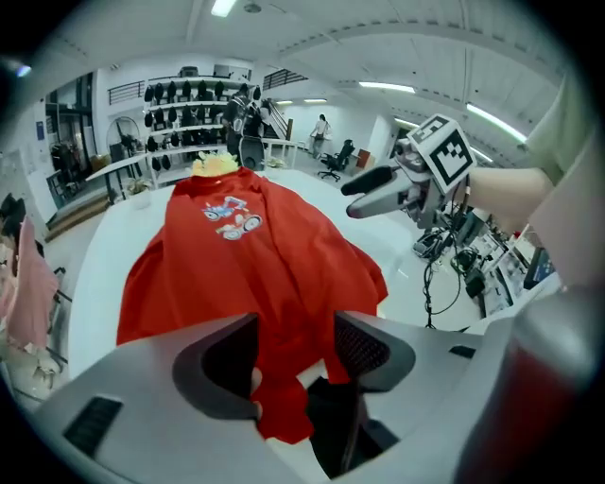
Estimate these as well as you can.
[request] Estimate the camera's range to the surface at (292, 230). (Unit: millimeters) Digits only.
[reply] 252
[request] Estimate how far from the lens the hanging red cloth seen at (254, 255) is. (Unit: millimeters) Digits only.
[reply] 209
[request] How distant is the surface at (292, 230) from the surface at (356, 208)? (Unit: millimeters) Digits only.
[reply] 116
